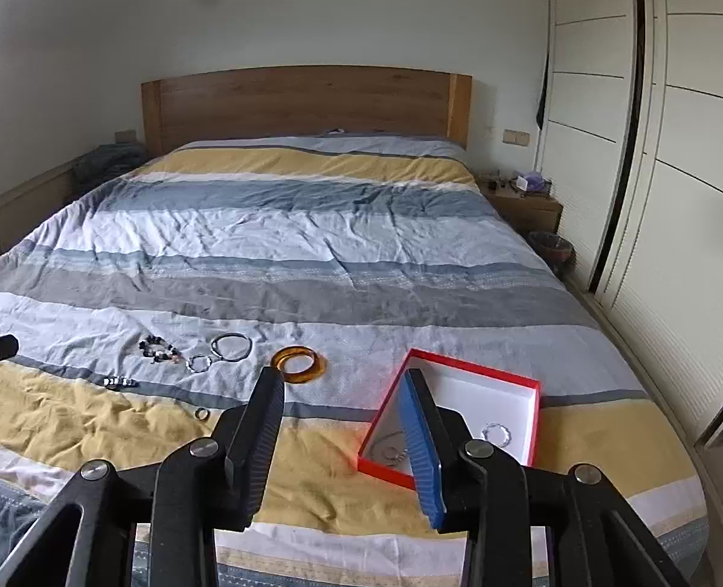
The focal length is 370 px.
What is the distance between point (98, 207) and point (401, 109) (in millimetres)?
1534

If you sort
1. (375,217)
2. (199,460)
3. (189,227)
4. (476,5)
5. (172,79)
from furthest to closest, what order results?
(172,79)
(476,5)
(375,217)
(189,227)
(199,460)

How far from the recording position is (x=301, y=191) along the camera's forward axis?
130.8 centimetres

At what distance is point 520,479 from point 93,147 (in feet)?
8.610

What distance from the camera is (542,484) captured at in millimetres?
72

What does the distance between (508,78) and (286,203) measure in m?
1.526

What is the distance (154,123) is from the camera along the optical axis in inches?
69.28

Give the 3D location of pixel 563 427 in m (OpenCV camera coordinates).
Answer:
(0.295, 0.195, 0.458)

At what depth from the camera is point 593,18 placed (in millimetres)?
1161

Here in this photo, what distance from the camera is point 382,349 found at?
1.970 feet

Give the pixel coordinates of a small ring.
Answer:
(202, 415)

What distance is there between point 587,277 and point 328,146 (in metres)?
1.374

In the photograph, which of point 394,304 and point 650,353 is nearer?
point 394,304

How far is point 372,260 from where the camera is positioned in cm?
88.0

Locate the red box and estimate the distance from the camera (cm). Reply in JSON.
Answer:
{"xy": [530, 421], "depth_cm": 47.2}

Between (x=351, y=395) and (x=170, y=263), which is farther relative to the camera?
(x=170, y=263)

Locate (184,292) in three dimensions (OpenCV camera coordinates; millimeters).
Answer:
(-366, 0, 713)

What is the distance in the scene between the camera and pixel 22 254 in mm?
782

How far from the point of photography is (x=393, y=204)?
1251mm
